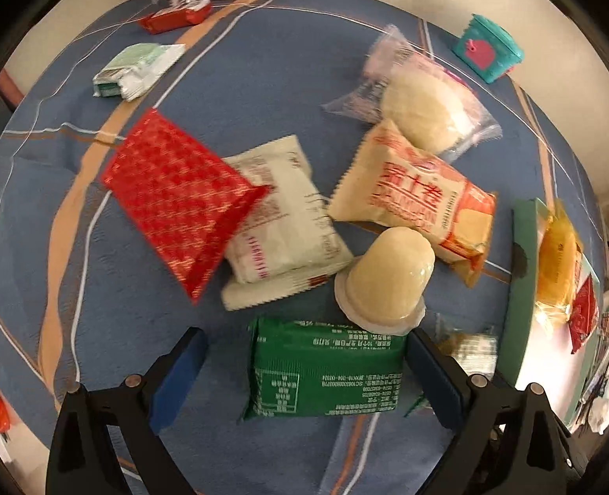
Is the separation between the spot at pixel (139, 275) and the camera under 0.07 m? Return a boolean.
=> false
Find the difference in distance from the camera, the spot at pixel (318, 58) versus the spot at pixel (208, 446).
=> 0.048 m
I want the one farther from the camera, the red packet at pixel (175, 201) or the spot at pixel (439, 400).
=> the red packet at pixel (175, 201)
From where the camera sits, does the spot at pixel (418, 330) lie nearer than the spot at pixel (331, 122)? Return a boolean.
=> true
